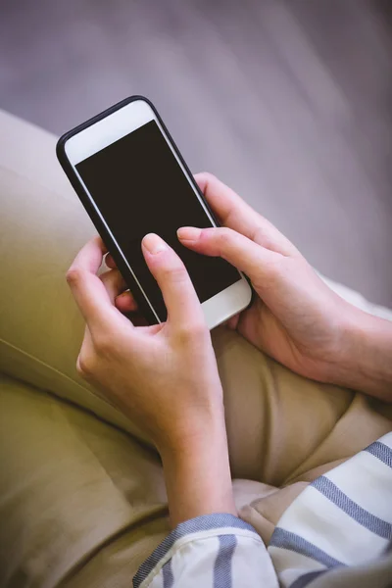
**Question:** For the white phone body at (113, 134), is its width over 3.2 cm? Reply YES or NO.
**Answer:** YES

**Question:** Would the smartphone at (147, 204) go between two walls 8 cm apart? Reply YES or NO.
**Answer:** YES

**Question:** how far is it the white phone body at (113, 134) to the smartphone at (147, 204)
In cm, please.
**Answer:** 4.4 cm

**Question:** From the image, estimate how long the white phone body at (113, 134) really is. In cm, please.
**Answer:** 13.3 cm

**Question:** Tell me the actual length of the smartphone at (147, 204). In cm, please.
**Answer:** 13.7 cm

